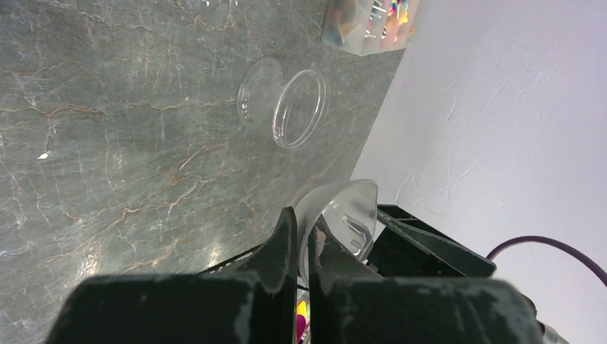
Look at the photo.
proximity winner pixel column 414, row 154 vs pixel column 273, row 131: pixel column 273, row 131
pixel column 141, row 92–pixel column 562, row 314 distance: 0.946 m
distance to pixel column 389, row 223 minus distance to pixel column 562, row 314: -0.459 m
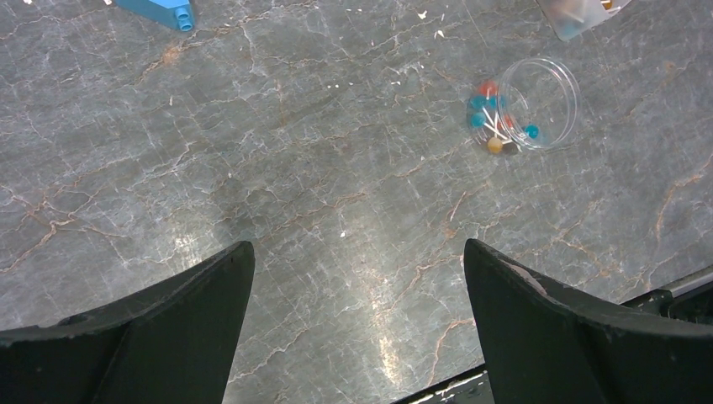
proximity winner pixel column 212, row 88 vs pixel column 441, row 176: pixel column 212, row 88
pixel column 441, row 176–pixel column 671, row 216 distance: 0.330 m
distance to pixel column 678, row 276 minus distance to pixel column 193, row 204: 0.167 m
